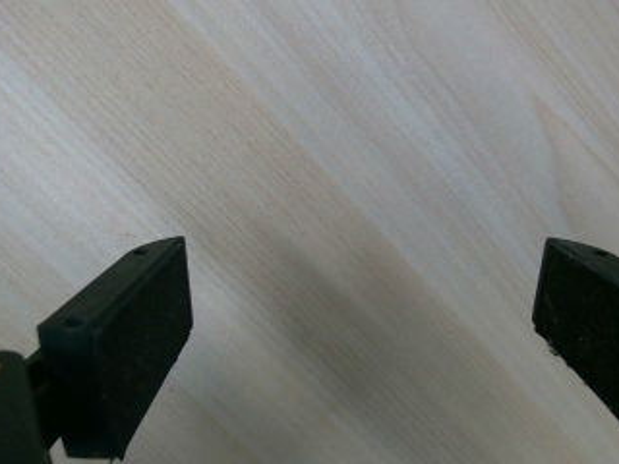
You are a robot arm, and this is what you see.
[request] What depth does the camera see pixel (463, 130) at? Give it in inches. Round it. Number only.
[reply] 5
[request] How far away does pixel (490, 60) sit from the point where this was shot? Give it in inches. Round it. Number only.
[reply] 5
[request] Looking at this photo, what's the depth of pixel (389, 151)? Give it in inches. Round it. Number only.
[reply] 5
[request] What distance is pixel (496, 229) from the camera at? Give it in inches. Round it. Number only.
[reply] 6
